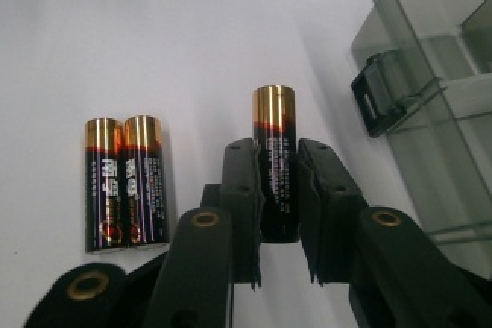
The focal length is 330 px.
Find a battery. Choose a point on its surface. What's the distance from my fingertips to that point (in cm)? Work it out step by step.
Where the fingertips would meet: at (273, 165), depth ~ 11.2 cm
Battery: at (272, 96), depth ~ 9.5 cm
Forward = object depth - fingertip depth = 9.5 - 11.2 = -1.7 cm
Right of the fingertips ~ -0.2 cm
Down from the fingertips ~ -2.1 cm
Total distance = sqrt(forward**2 + right**2 + down**2) = sqrt((-1.7)**2 + (-0.2)**2 + (-2.1)**2) = 2.7 cm
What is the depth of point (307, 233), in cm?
8.2
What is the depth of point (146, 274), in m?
0.064
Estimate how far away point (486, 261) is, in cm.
10.2
